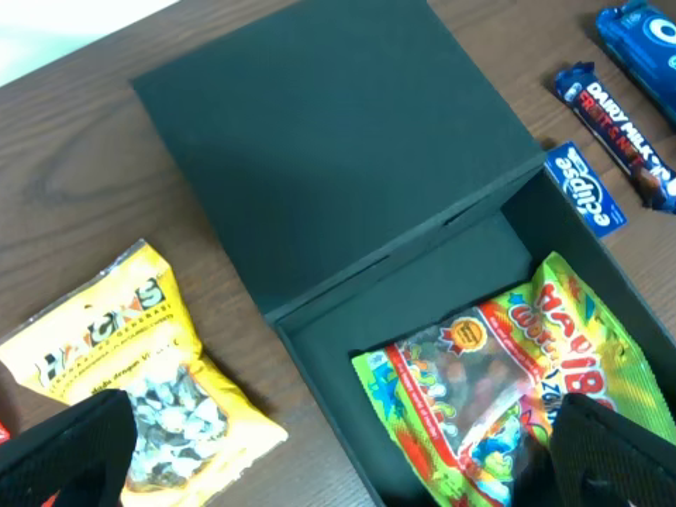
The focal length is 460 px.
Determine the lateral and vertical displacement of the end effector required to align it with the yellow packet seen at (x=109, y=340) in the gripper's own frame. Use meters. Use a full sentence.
In the gripper frame, pointing the fingers straight at the yellow packet seen at (x=109, y=340) calls for a shift of 0.141 m left and 0.098 m down.
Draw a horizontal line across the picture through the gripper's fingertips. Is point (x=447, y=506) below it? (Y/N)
Y.
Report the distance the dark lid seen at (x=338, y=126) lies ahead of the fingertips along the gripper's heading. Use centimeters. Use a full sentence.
To be level with the dark lid seen at (x=338, y=126), the gripper must still advance 21.9 cm.
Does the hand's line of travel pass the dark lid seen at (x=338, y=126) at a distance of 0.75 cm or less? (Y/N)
N
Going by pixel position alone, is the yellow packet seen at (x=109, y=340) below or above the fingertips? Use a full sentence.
In the image, the yellow packet seen at (x=109, y=340) is above the fingertips.
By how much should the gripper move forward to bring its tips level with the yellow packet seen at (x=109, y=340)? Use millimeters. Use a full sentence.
Moving straight along its axis, the tool tip reaches the level of the yellow packet seen at (x=109, y=340) after 155 mm.
